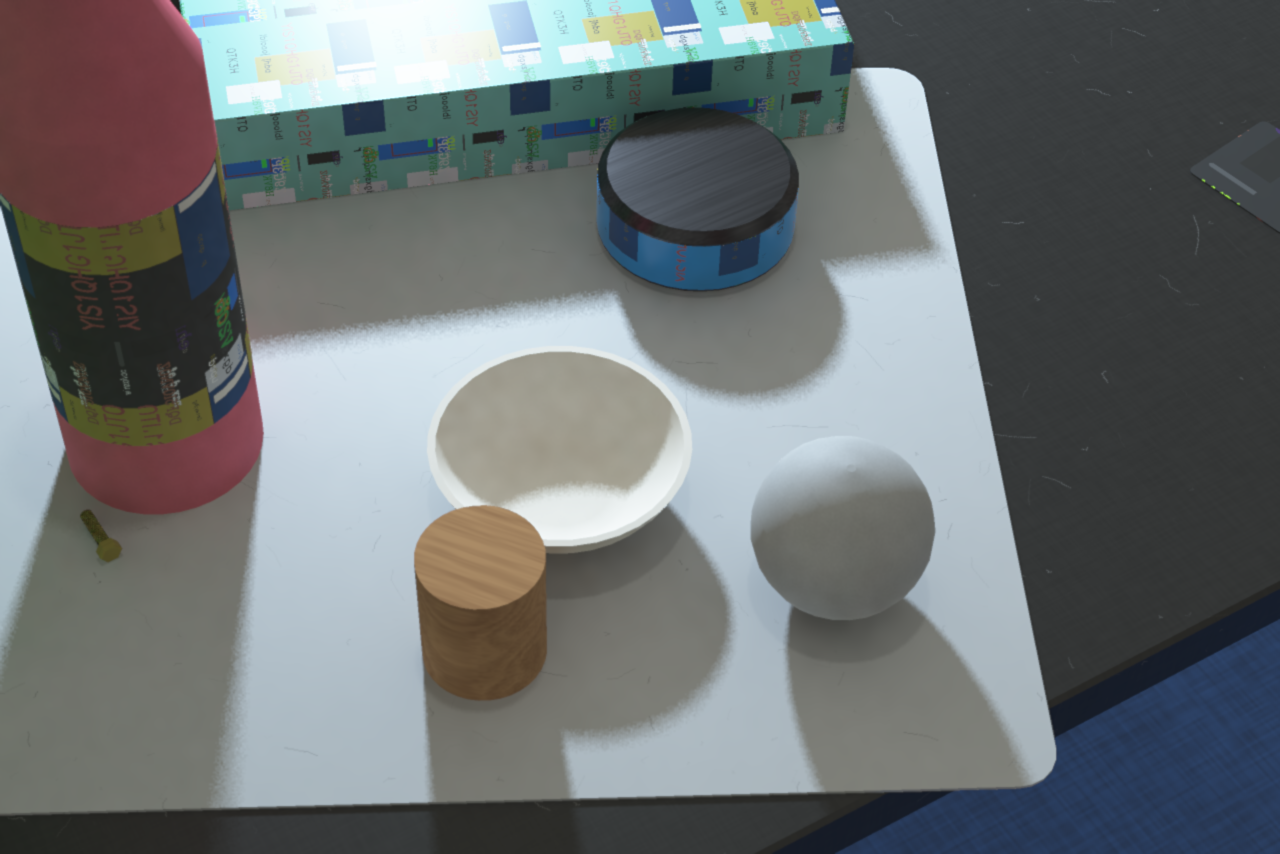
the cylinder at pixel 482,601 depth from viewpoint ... 74 centimetres
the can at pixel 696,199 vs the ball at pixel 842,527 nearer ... the ball
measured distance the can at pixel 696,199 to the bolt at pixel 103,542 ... 28 centimetres
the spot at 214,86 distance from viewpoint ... 92 centimetres
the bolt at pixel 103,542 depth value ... 81 centimetres
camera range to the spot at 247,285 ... 91 centimetres
